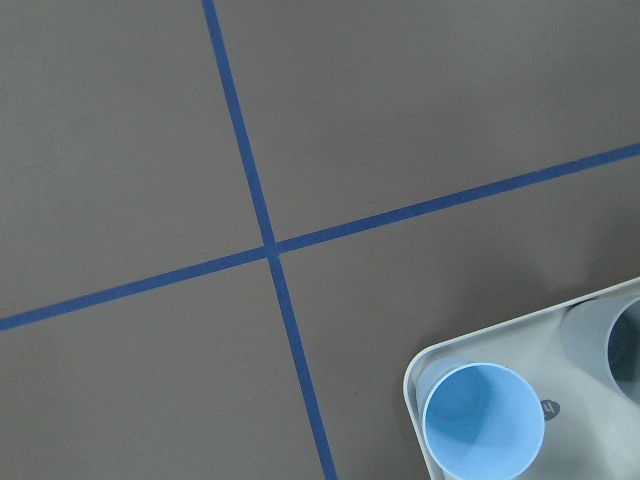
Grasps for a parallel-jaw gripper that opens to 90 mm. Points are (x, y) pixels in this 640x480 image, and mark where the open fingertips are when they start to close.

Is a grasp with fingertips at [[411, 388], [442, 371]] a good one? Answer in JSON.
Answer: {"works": false, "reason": "finger_hits_object"}

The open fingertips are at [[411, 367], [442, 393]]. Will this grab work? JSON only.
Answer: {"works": true}

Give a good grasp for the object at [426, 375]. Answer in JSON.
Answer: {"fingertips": [[413, 369], [440, 391]]}

